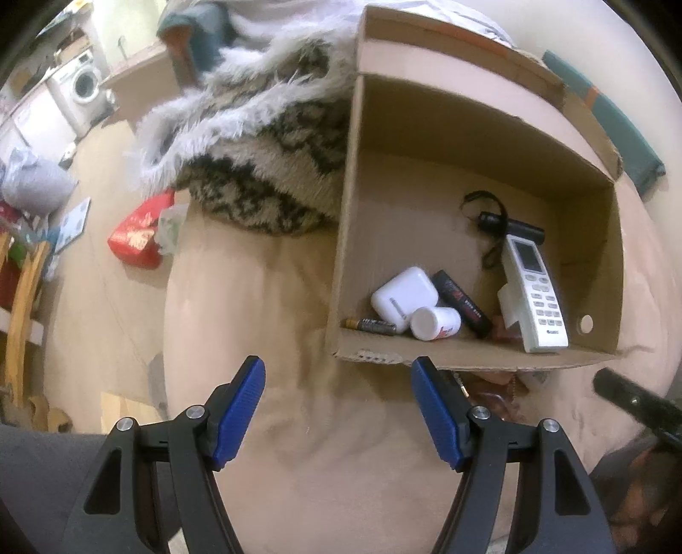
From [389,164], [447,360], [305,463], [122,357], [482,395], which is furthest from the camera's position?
[122,357]

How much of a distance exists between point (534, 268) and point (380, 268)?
0.509 ft

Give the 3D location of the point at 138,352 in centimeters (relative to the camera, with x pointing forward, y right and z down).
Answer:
(64.5, -64.0, 20.0)

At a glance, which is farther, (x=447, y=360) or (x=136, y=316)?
(x=136, y=316)

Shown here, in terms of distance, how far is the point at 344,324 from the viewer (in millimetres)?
226

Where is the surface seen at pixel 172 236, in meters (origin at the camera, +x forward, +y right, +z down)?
(0.591, -0.443, -0.143)

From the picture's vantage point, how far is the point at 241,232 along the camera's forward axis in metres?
0.26

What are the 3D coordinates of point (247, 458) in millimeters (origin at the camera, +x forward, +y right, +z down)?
(177, -76, 141)

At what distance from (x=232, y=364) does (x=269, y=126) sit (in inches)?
8.39

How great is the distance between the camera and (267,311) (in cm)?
22.6

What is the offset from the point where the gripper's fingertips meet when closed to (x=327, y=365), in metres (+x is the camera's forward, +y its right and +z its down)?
(0.081, -0.009, 0.028)

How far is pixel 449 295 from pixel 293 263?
0.15 m

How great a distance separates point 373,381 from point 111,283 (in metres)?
1.02

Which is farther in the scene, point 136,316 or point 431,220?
point 136,316

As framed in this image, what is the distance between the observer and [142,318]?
0.68m

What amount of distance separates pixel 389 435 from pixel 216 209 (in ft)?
0.88

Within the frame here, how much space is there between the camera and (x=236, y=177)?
21.2 centimetres

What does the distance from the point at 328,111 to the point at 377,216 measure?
0.11m

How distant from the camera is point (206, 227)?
25.8 cm

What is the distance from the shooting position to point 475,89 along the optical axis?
0.476ft

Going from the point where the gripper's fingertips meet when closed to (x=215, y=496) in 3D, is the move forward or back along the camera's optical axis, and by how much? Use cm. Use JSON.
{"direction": "back", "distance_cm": 8.7}

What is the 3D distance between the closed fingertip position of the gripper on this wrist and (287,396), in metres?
0.10

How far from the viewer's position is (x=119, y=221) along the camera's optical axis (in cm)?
81.5

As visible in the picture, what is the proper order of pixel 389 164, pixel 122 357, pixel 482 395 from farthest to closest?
pixel 122 357
pixel 389 164
pixel 482 395

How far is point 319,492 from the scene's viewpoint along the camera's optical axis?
169mm

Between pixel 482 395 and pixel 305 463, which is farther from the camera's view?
pixel 482 395

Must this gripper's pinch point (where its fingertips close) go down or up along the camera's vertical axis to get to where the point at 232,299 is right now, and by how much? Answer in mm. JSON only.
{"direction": "up", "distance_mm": 26}
